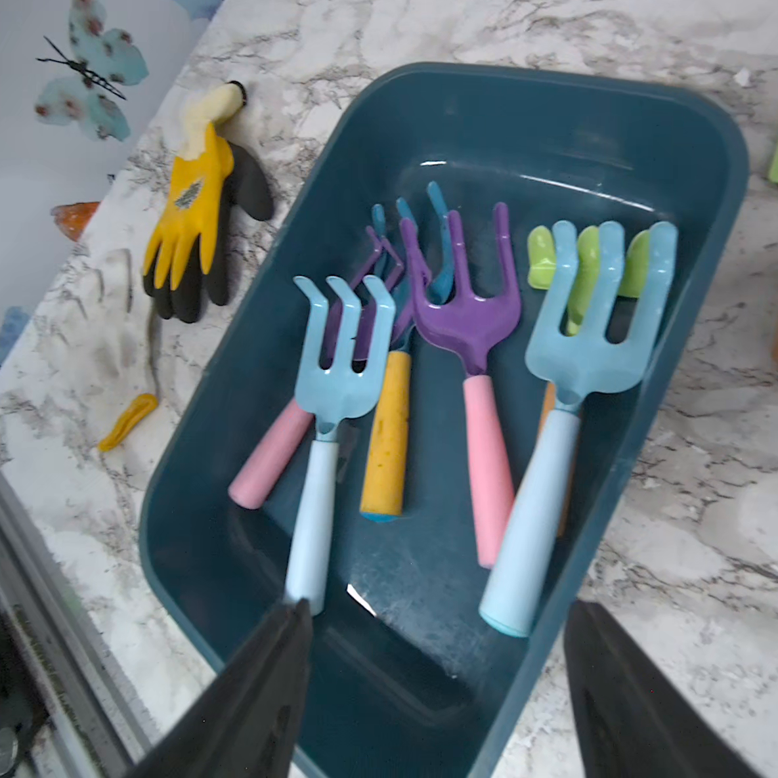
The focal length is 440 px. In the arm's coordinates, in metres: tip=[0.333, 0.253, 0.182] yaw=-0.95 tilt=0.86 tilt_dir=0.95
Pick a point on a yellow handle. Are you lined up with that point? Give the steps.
Yellow handle: at (389, 440)
Spot straight below the gripper: (522, 586)
Error right in the picture ≈ -0.082 m
Error up in the picture ≈ 0.075 m
Picture right, in the arm's axes = (cos(yaw), sin(yaw)) = (cos(-0.95), sin(-0.95)) = (0.582, -0.813)
Picture up, in the arm's axes = (-sin(yaw), cos(yaw)) = (0.813, 0.582)
Move = error right · picture right + error up · picture up = -0.082 · (0.582, -0.813) + 0.075 · (0.813, 0.582) = (0.013, 0.110) m
Target = tip + move = (0.333, 0.253) + (0.013, 0.110) = (0.346, 0.363) m
Length of the move = √(0.013² + 0.110²) = 0.111 m
Lined up (within 0.02 m)? 0.111 ≥ 0.02, so no
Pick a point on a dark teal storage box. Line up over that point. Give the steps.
Dark teal storage box: at (585, 150)
Spot straight below the gripper: (522, 586)
Error right in the picture ≈ 0.053 m
Error up in the picture ≈ 0.229 m
Picture right, in the arm's axes = (cos(yaw), sin(yaw)) = (cos(-0.95), sin(-0.95)) = (0.582, -0.813)
Picture up, in the arm's axes = (-sin(yaw), cos(yaw)) = (0.813, 0.582)
Move = error right · picture right + error up · picture up = 0.053 · (0.582, -0.813) + 0.229 · (0.813, 0.582) = (0.217, 0.090) m
Target = tip + move = (0.333, 0.253) + (0.217, 0.090) = (0.550, 0.343) m
Length of the move = √(0.217² + 0.090²) = 0.235 m
Lined up before the move (within 0.02 m)? 0.235 ≥ 0.02, so no
